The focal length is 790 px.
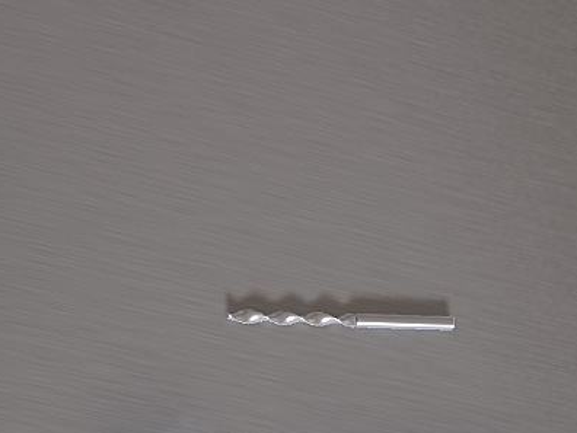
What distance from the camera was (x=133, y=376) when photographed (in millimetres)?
195

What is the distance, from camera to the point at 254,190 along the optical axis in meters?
0.212

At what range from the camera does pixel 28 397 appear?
0.621ft

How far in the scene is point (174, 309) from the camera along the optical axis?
0.657ft

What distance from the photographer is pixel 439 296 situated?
21.3cm

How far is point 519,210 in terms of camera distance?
0.223 meters

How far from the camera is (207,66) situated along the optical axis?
218 mm

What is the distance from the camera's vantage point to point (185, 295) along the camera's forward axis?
202 mm

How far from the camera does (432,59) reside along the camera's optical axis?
0.231 metres

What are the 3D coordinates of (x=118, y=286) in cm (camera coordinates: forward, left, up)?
(19.9, 4.2, -1.8)
